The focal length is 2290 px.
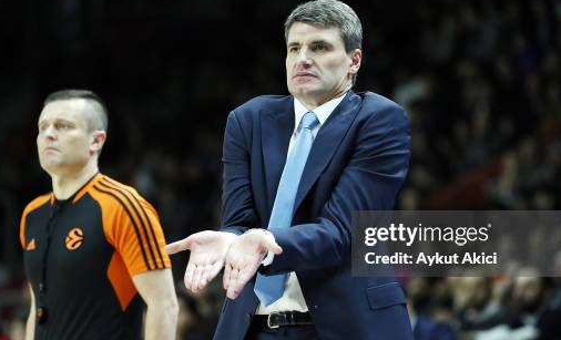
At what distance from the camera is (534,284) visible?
66.9 ft

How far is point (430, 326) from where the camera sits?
1727 centimetres

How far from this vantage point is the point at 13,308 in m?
31.8

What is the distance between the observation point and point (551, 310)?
18.0 meters

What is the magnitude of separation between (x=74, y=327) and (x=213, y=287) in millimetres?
12884

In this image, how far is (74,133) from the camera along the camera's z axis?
948 cm

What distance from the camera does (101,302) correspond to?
9.00 metres

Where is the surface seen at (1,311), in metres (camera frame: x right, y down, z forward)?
(-3.85, 1.96, 31.62)

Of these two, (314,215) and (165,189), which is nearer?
(314,215)

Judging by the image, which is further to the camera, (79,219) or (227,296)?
(79,219)

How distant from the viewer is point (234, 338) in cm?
696

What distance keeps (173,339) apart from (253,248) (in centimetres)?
283

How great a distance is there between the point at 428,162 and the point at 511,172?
3.32 m

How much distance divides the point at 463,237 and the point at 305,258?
123 centimetres

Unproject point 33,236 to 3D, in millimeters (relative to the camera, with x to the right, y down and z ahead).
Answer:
(-1018, 275, 9441)

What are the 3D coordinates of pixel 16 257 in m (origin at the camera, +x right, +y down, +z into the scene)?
(-4.04, 1.34, 34.92)

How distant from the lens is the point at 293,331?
6905 millimetres

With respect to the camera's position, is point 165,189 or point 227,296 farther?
point 165,189

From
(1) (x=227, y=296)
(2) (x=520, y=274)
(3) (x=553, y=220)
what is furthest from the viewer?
(2) (x=520, y=274)

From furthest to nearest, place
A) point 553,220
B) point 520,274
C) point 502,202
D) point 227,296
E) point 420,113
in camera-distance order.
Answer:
point 420,113, point 502,202, point 520,274, point 553,220, point 227,296

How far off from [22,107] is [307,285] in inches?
1550

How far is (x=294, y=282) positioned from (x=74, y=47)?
37919 millimetres

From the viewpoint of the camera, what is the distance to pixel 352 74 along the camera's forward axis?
24.5ft
